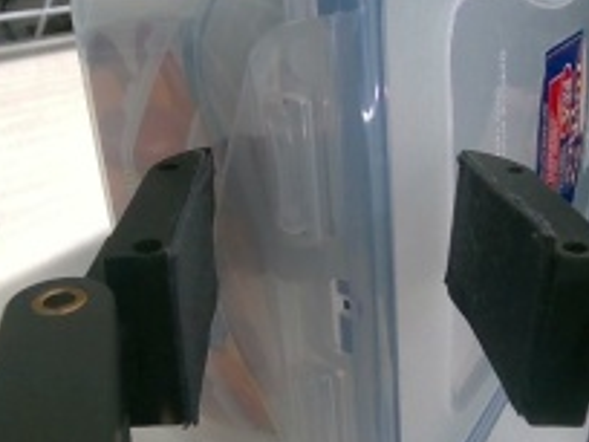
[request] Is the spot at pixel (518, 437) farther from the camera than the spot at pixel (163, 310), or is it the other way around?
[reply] The spot at pixel (518, 437) is deeper.
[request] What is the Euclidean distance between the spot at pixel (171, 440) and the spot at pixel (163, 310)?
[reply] Best guess: 308 mm.
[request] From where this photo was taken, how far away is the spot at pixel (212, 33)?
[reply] That's 122 mm.
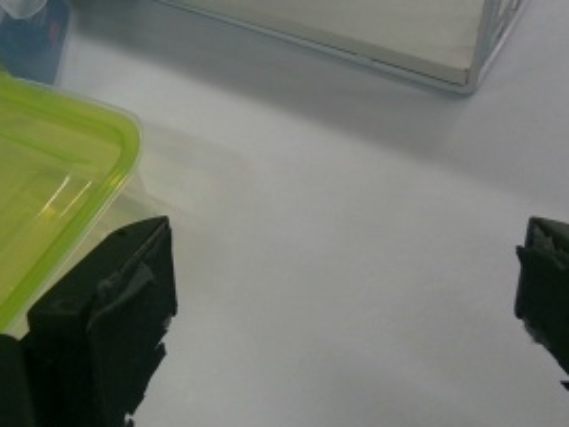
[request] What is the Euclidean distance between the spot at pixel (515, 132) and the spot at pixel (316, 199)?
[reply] Best guess: 98 mm.
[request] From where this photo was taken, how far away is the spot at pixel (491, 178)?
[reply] That's 199 mm.
